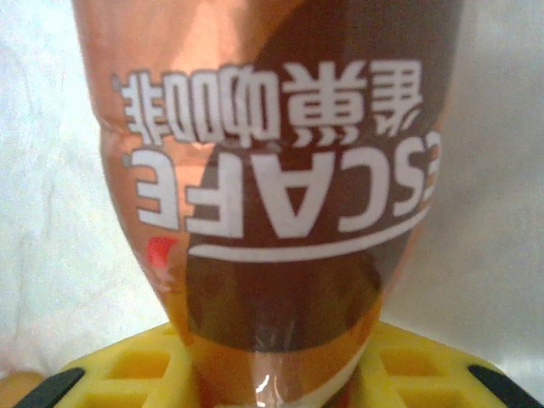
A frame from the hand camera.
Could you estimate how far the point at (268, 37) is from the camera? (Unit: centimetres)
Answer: around 4.0 centimetres
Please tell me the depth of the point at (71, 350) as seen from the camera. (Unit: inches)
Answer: around 8.6 inches
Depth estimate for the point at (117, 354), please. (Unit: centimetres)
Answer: around 6.8 centimetres
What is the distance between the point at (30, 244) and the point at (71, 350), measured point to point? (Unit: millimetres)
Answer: around 75 millimetres
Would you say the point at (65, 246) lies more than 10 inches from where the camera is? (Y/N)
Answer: N
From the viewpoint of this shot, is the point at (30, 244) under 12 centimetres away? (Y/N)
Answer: N
